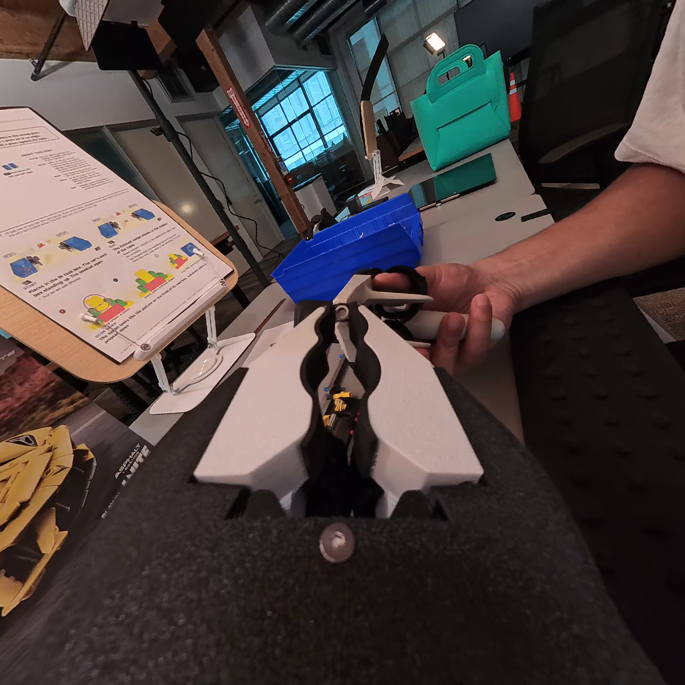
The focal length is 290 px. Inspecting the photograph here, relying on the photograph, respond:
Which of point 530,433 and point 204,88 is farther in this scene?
point 204,88

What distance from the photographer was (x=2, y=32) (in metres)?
2.853

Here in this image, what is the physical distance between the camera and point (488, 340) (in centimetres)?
22.5

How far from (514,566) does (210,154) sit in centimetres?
637.1

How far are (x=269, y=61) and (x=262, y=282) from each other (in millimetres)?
5621

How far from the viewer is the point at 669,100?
247 mm

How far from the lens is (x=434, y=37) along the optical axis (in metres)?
4.610

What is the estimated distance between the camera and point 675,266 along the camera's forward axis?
12.14 inches

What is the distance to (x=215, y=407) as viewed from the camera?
0.081 m

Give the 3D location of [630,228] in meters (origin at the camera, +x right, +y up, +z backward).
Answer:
(0.264, 0.105, -0.263)

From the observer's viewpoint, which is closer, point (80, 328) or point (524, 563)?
point (524, 563)

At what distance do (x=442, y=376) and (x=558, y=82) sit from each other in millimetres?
1430

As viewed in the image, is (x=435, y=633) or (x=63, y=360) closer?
(x=435, y=633)

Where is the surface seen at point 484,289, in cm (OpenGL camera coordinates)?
(13.2, 4.9, -26.6)

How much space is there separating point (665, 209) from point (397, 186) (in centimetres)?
123.4

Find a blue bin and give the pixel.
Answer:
[352,252]

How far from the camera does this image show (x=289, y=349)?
0.343ft

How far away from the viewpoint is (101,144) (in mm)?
3552

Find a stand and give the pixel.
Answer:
(168, 277)
